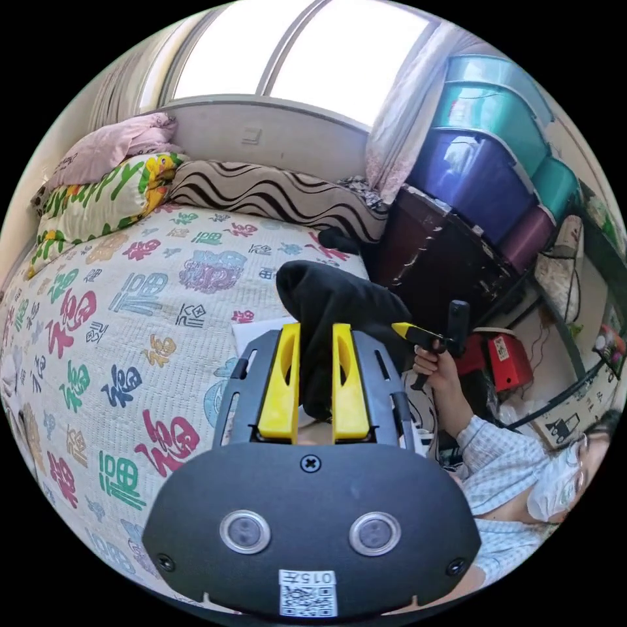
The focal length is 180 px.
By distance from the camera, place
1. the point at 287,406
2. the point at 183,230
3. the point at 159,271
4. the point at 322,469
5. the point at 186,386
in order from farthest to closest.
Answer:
1. the point at 183,230
2. the point at 159,271
3. the point at 186,386
4. the point at 287,406
5. the point at 322,469

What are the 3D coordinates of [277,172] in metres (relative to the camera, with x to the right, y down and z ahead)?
(-0.156, -0.589, 0.585)

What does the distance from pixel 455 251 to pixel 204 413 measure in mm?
770

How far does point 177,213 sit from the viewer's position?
548 millimetres

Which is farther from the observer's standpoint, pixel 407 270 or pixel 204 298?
pixel 407 270

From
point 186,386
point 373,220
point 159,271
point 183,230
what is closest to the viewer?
point 186,386

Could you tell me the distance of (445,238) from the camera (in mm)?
449

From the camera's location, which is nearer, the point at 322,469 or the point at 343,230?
the point at 322,469

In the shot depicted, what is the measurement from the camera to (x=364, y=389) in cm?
7.4

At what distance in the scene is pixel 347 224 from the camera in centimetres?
72.4

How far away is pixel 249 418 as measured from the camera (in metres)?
0.062

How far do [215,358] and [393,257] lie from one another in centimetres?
68.2

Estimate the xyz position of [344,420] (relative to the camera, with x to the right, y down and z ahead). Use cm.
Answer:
(1.1, 3.8, 6.3)

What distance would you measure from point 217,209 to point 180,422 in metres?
0.782

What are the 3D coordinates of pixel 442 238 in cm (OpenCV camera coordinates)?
(38.9, -24.9, 45.2)

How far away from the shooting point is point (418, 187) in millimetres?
576

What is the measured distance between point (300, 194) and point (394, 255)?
0.448 meters

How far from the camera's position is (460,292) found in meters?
0.555

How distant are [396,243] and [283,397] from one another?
2.438 ft

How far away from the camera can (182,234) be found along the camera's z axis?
481mm

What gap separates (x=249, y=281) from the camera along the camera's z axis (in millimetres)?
447

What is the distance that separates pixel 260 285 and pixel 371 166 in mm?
803

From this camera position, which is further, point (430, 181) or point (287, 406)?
point (430, 181)
